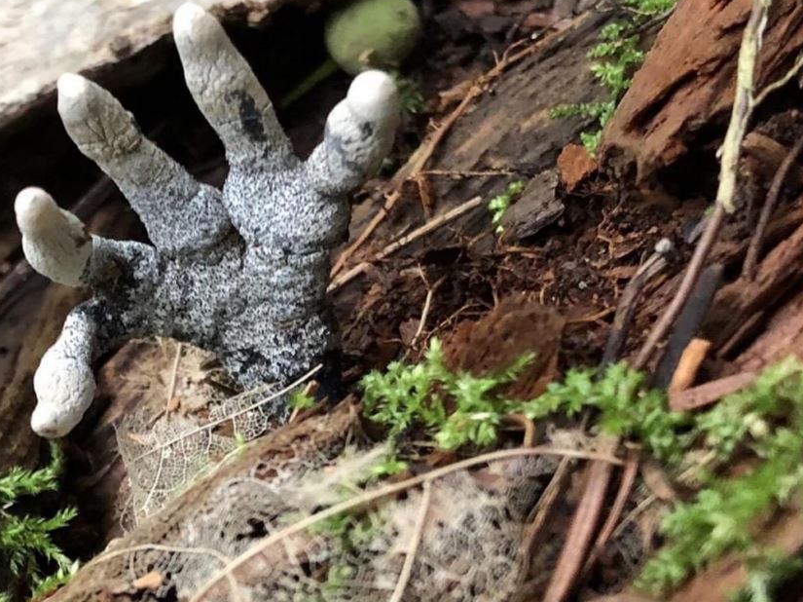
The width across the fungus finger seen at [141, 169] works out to 0.7cm.
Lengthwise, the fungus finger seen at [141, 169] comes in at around 2.6cm.
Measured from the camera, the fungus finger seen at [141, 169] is 18.0cm away.
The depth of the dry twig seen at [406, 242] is 21.2cm.
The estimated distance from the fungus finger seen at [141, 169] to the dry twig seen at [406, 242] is 4.6cm.
